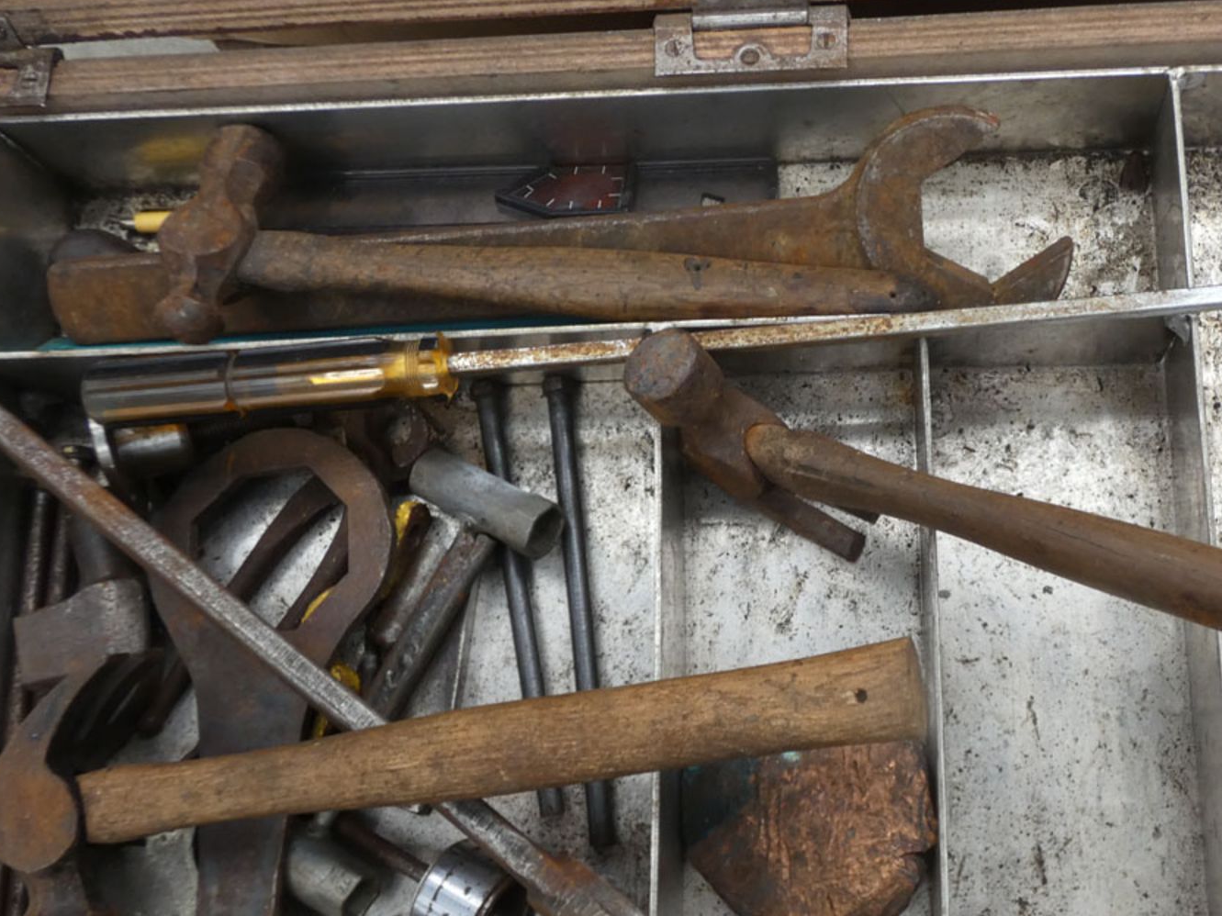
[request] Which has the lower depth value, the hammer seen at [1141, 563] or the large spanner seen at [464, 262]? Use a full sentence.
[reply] For the hammer seen at [1141, 563] versus the large spanner seen at [464, 262], closer to the camera is the hammer.
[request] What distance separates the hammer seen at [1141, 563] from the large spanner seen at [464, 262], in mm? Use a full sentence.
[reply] Measured in 3D, the distance from the hammer seen at [1141, 563] to the large spanner seen at [464, 262] is 261 millimetres.
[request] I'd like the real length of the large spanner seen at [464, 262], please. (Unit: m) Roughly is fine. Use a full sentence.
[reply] The real-world length of the large spanner seen at [464, 262] comes to approximately 0.37 metres.
